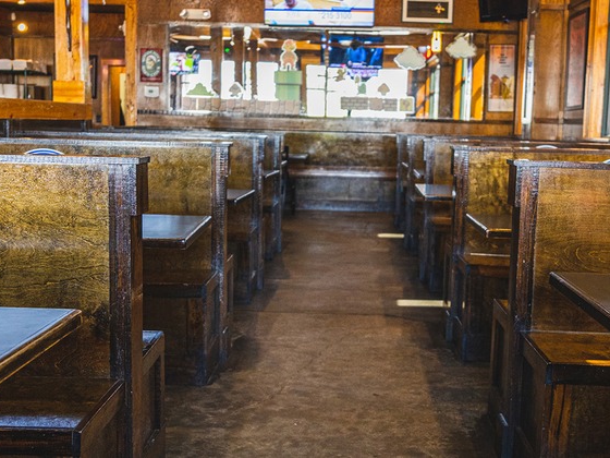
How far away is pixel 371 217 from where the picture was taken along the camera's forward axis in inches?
393

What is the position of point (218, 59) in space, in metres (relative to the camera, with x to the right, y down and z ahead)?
(-1.28, -2.50, 11.67)

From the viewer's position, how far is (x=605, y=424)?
7.76 feet

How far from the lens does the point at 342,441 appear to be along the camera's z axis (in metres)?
2.92

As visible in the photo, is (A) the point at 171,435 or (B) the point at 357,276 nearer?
(A) the point at 171,435

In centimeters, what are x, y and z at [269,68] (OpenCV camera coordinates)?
(-53, -243, 1187)

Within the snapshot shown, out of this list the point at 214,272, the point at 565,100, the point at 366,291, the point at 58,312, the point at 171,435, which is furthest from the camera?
the point at 565,100

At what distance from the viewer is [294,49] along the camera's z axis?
38.6 feet

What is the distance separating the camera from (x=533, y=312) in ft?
8.48

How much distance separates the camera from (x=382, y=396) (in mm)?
3402

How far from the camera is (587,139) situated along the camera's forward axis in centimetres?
776

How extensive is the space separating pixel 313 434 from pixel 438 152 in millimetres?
3342

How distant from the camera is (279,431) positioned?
3013 mm

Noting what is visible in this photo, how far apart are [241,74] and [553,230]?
979cm

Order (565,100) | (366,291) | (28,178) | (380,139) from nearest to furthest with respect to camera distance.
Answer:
(28,178) → (366,291) → (565,100) → (380,139)

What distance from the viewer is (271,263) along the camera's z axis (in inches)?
259

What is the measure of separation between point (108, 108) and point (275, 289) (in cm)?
1235

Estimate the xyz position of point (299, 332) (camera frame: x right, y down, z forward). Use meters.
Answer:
(-0.03, 0.59, 4.46)

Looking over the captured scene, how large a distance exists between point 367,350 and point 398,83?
27.9 ft

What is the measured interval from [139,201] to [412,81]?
10317mm

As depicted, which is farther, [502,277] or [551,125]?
[551,125]

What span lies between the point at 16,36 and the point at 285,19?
25.0 feet
